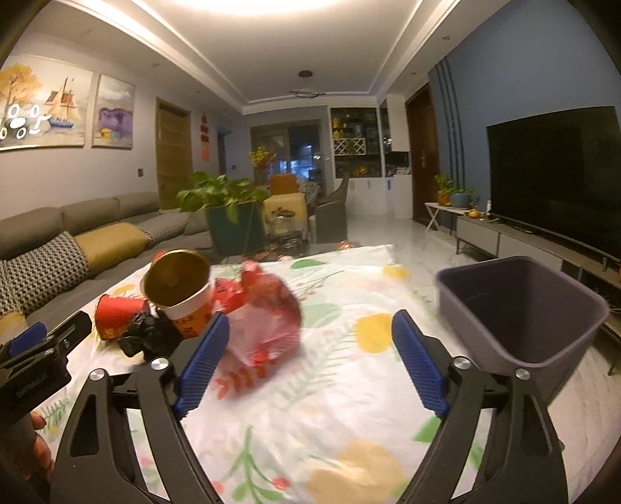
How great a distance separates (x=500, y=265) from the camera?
311mm

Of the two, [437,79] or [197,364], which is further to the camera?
[437,79]

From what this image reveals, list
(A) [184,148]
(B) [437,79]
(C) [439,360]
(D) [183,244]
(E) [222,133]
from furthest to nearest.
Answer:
(E) [222,133] → (A) [184,148] → (B) [437,79] → (D) [183,244] → (C) [439,360]

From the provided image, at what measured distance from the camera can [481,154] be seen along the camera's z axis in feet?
6.177

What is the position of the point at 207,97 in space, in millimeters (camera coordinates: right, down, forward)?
(-1654, -2566, 3018)

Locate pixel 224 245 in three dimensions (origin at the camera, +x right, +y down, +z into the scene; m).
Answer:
(-0.246, -0.030, 0.665)

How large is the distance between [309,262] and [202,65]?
3.402 m

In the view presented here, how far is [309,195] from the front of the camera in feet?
11.266

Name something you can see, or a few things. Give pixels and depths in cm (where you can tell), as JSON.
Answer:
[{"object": "empty grey plastic bin", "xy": [520, 310]}, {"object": "black crumpled bag", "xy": [150, 335], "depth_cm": 21.9}, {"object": "gold-lined cup", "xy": [177, 277], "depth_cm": 24.4}, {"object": "white floral cloth", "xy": [311, 407], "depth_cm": 16.7}, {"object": "crumpled red wrapper", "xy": [268, 322], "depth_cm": 23.7}]

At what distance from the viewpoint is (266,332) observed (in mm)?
231

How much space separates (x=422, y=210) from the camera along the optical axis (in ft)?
12.284

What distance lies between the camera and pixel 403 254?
7.471 feet

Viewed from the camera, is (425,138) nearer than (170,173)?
No

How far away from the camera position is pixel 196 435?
141mm

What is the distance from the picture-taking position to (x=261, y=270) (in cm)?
23.4

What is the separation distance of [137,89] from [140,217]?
4.991 ft

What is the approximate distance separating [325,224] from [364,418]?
2.031 m

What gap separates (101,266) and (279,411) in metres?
1.599
